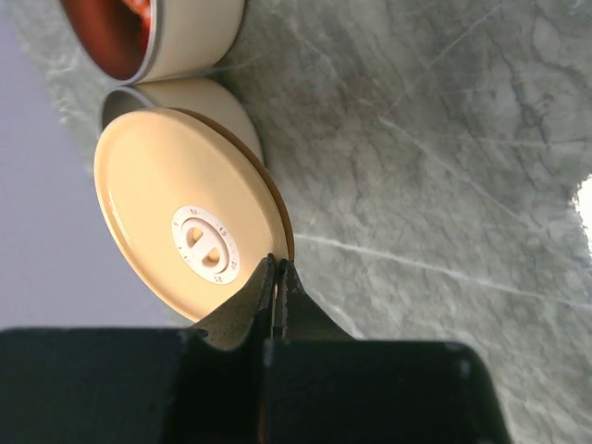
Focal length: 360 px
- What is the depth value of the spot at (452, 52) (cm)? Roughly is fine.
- 16 centimeters
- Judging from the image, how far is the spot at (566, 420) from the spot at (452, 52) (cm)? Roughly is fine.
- 20 centimeters
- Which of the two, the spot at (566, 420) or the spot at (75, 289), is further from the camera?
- The spot at (75, 289)
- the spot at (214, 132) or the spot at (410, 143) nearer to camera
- The spot at (214, 132)
